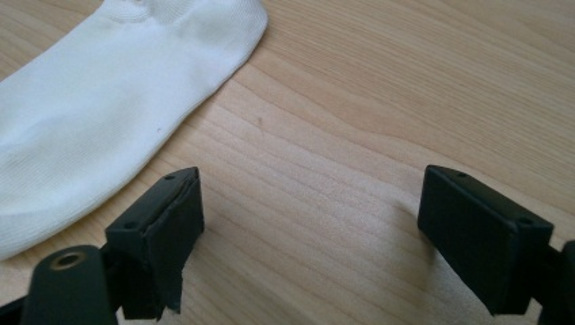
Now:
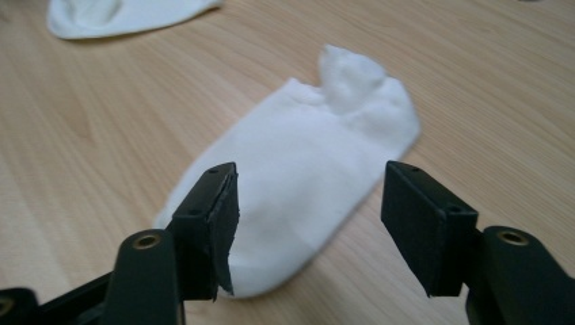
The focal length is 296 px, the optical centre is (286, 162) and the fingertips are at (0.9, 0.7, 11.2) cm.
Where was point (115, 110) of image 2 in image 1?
out of view
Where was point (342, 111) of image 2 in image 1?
[170, 19]
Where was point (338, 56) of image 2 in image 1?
out of view
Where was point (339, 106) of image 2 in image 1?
[166, 13]
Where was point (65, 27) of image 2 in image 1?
out of view
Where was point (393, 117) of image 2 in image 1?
[228, 10]
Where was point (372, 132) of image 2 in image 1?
[206, 35]
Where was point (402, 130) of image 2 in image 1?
[242, 25]
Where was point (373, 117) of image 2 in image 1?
[203, 15]
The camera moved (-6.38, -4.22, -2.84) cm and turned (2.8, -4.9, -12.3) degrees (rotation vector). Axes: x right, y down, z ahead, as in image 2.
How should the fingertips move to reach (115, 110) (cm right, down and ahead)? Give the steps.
In image 1: out of view, so can't triangulate
Depth by eye ~ 18.1 cm
Right of the camera = (x - centre x) * depth / focal length = (115 - 286) * 18.1 / 296 = -10.5 cm
Down from the camera = (y - centre y) * depth / focal length = (110 - 162) * 18.1 / 296 = -3.2 cm
Offset = (right, down, depth) - fingertips = (-10.5, -3.2, 18.1) - (0.9, 0.7, 11.2) = (-11.4, -3.9, 6.9) cm
Between the fingers? no
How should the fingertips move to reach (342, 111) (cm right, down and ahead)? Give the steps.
In image 1: (170, 19)
Lens distortion: small
With the camera's turn undone = (170, 19) rotated by (-2.8, 4.9, 12.3) degrees = (230, 22)
Disparity in x = 230 - 342 = -112 px
Pixels from centre = 230 - 286 = -56 px
Depth = (focal length * move right - pixels from centre * move ahead) / disparity = (296 * (-6.38) - (-56) * (-2.84)) / (-112) = (-1888.48 - 159.04) / (-112) = -2047.52 / (-112) = 18.3 cm
Right of the camera = (x - centre x) * depth / focal length = (342 - 286) * 18.3 / 296 = 3.5 cm
Down from the camera = (y - centre y) * depth / focal length = (111 - 162) * 18.3 / 296 = -3.2 cm
Offset = (right, down, depth) - fingertips = (3.5, -3.2, 18.3) - (0.9, 0.7, 11.2) = (2.6, -3.9, 7.1) cm
Between the fingers? no
